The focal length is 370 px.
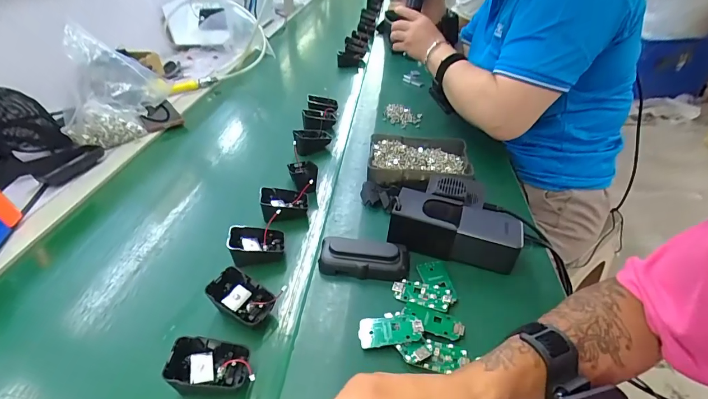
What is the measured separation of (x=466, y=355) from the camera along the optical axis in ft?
1.19

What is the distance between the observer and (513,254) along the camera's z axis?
1.417 feet

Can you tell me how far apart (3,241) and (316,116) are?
0.53 m

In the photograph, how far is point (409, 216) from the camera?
0.45 metres

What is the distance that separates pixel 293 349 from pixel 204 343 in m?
0.09

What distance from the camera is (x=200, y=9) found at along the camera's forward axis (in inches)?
52.75

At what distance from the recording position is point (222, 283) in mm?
403

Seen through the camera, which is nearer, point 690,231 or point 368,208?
point 690,231

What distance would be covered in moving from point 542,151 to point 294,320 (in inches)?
21.53

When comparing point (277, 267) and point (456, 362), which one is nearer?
point (456, 362)

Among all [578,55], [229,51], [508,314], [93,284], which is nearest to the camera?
[508,314]

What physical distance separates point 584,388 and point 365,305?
0.687 ft

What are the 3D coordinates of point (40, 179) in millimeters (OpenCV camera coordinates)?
(-526, -33, 619)

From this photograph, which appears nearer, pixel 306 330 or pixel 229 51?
pixel 306 330

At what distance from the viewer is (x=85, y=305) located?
1.427ft

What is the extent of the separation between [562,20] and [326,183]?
1.434 ft

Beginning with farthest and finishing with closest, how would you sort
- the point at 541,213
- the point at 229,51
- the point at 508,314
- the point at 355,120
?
the point at 229,51
the point at 355,120
the point at 541,213
the point at 508,314

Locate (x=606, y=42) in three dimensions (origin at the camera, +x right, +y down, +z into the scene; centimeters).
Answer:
(38.6, -24.0, 56.2)

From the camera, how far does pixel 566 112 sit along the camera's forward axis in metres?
0.64

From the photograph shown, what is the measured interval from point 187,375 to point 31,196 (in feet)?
1.66

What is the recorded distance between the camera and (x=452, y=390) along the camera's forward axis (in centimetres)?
24.4

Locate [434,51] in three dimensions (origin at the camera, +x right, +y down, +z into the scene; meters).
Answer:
(0.154, -0.282, 0.703)

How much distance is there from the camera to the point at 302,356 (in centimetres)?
36.1
